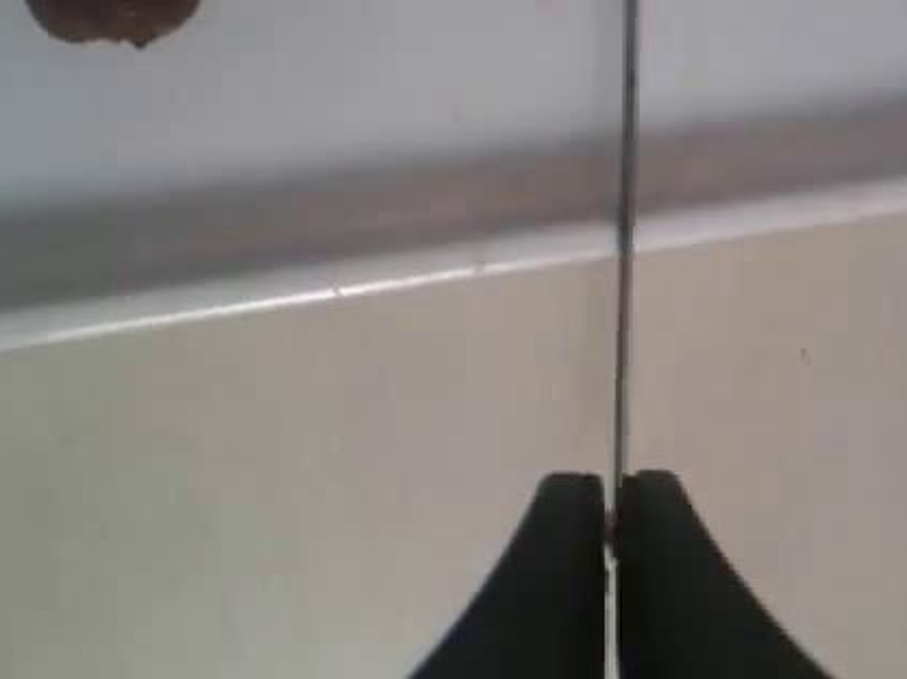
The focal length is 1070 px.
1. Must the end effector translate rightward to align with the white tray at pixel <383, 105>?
no
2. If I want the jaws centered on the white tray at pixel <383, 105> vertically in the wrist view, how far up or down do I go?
1.3 in up
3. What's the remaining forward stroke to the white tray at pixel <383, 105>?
about 3.0 in
